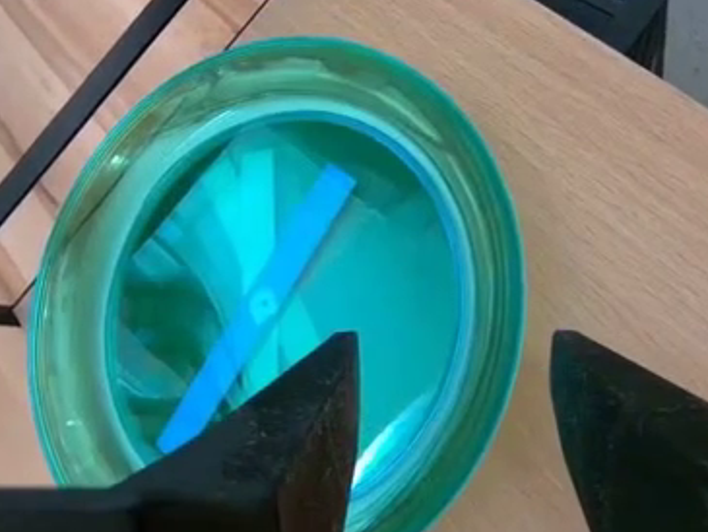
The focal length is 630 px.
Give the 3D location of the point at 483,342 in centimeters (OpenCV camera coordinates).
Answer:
(3.3, 1.9, 15.6)

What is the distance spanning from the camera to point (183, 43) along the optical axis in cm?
44.0

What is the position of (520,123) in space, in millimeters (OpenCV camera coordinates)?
(47, -40, 171)

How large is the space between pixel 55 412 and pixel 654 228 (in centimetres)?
17.8

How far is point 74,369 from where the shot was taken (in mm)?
200

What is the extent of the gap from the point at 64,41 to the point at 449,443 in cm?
46.9

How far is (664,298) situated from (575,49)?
73 millimetres

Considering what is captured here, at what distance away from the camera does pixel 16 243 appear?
46.6cm

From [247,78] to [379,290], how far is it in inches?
3.03

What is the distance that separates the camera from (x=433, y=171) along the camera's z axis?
0.166 meters

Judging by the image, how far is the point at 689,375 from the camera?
5.56 inches

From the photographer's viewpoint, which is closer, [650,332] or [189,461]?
[189,461]

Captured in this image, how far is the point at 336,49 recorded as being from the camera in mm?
180

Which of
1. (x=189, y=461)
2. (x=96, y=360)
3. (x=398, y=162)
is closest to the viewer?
(x=189, y=461)

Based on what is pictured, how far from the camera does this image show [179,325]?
20.2cm

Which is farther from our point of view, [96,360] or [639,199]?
[96,360]

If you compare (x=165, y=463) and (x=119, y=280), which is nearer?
(x=165, y=463)

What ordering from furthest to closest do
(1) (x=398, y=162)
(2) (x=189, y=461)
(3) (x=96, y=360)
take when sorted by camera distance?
1. (3) (x=96, y=360)
2. (1) (x=398, y=162)
3. (2) (x=189, y=461)

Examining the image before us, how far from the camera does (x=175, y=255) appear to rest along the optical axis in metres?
0.207

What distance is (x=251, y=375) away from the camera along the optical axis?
187 mm

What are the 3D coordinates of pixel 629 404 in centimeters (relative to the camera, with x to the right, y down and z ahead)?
(3.4, 1.7, 7.6)

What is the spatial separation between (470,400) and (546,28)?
0.348 feet

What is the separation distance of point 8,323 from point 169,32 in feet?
0.923
